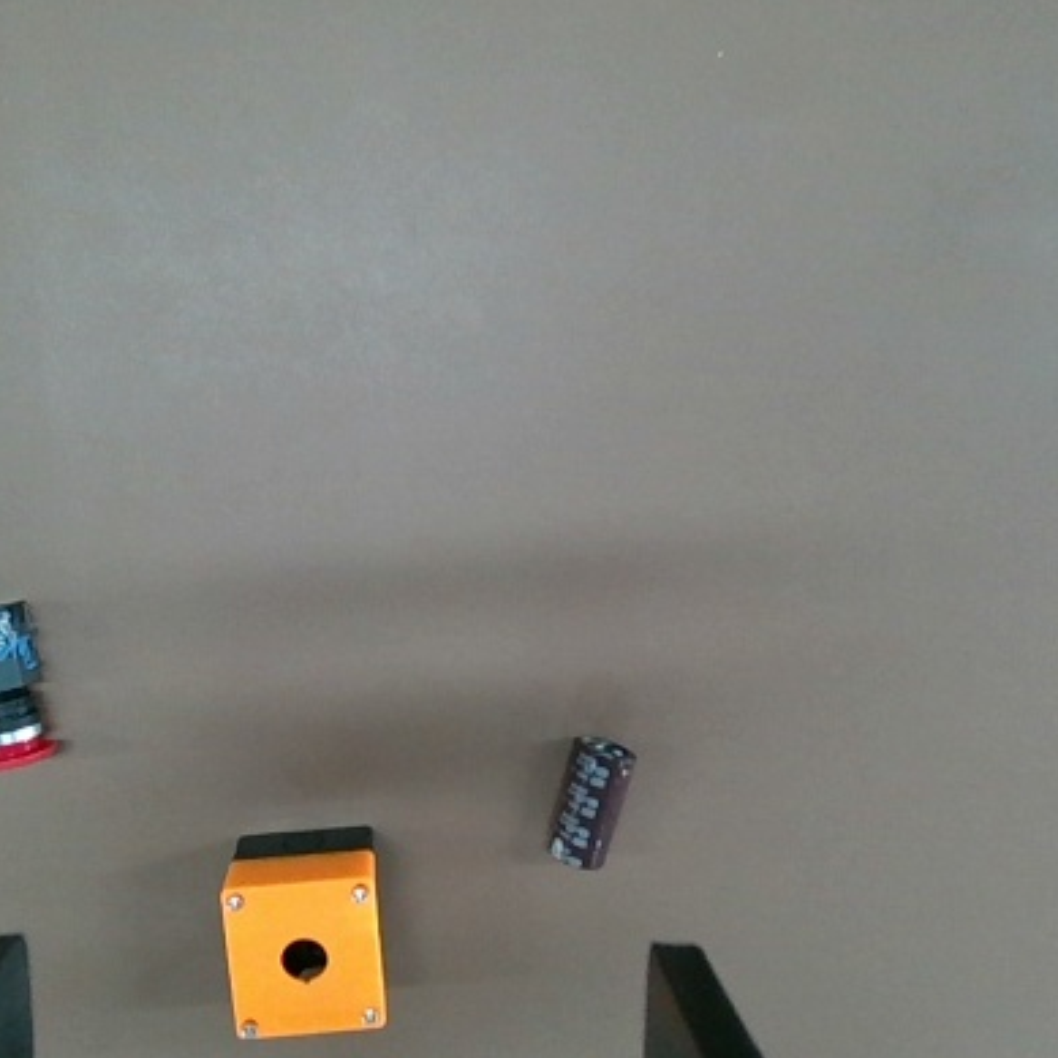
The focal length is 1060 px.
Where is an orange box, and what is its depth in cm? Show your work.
Position in the image: (297, 907)
Opposite edges: (293, 832), (310, 1032)
Size in the image = sqrt((310 - 293)^2 + (1032 - 832)^2) = 201 px
Actual size: about 9.7 cm
Distance = focal length * actual size / size in the image = 1060 * 9.7 / 201 = 51.2 cm
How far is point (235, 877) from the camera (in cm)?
50.9
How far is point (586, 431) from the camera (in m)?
0.521
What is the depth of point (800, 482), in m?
0.531
